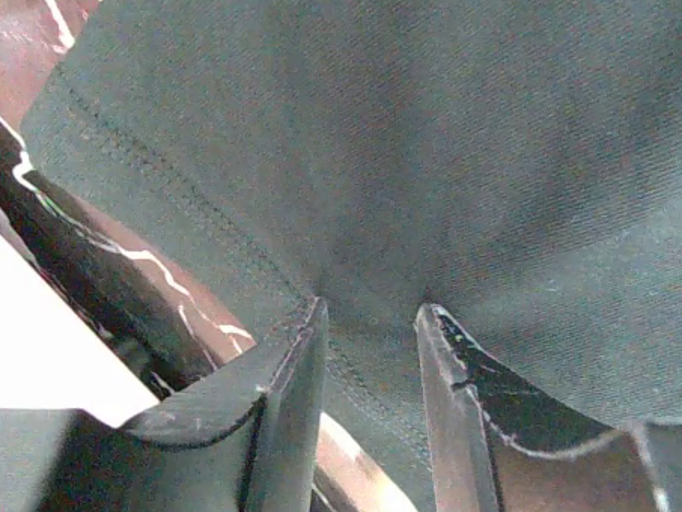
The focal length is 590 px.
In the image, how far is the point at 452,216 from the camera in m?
0.118

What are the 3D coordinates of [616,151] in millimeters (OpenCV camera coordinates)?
(47, -18, 96)

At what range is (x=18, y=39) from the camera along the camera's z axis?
0.544 ft

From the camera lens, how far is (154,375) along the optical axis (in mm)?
225

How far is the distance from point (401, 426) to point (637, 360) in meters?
0.067

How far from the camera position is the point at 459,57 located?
0.102 meters

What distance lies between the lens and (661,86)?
88mm

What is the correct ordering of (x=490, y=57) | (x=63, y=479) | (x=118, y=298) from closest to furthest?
(x=63, y=479), (x=490, y=57), (x=118, y=298)

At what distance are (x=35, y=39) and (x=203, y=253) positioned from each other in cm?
7.5

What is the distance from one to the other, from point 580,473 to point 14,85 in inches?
7.45

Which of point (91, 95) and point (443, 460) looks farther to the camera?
point (91, 95)

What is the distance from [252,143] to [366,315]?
0.049 meters

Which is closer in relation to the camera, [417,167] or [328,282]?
[417,167]

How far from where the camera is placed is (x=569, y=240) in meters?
0.108

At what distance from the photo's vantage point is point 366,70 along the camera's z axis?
112 mm

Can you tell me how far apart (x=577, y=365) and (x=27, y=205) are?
0.184m

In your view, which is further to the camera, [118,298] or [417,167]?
[118,298]

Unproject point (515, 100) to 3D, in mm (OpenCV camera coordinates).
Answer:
(31, -27, 100)

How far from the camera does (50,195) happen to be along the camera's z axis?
198mm

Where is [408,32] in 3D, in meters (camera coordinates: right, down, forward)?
(0.012, -0.040, 0.104)

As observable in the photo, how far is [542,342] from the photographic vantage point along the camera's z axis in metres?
0.121

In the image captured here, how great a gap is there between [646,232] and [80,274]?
187mm

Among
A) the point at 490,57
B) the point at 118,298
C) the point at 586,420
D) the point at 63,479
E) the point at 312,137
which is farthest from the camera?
the point at 118,298
